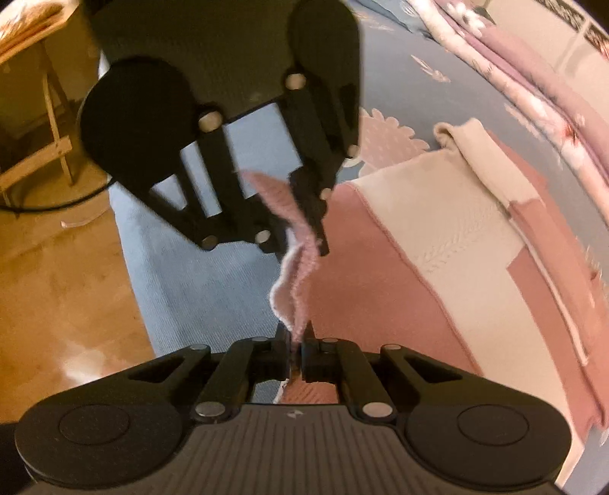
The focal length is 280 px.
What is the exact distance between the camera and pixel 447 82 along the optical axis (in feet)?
1.46

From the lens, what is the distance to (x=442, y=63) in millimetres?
514

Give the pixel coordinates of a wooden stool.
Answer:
(50, 114)

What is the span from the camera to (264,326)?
0.18 meters

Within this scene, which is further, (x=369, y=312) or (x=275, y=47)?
(x=369, y=312)

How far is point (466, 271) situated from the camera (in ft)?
0.75

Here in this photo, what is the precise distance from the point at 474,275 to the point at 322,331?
0.16 metres

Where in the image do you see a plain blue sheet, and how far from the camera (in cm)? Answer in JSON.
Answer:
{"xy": [198, 282], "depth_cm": 19.1}

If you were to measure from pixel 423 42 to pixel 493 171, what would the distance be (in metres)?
0.64

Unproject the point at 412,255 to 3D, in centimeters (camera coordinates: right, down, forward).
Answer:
(10.3, -0.5, 22.7)

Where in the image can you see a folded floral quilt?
(533,76)

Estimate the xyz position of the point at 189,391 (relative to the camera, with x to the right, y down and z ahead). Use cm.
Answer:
(-2.9, 3.6, 6.9)

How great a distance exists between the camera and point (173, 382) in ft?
0.21

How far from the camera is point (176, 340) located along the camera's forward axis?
0.17 m

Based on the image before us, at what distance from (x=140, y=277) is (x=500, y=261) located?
33.7 cm

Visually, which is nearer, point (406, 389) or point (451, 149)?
point (406, 389)

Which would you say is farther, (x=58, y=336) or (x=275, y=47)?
(x=58, y=336)

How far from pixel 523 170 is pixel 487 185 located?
0.15 meters

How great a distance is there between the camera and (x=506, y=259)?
245 millimetres

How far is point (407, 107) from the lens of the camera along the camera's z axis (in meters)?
0.34
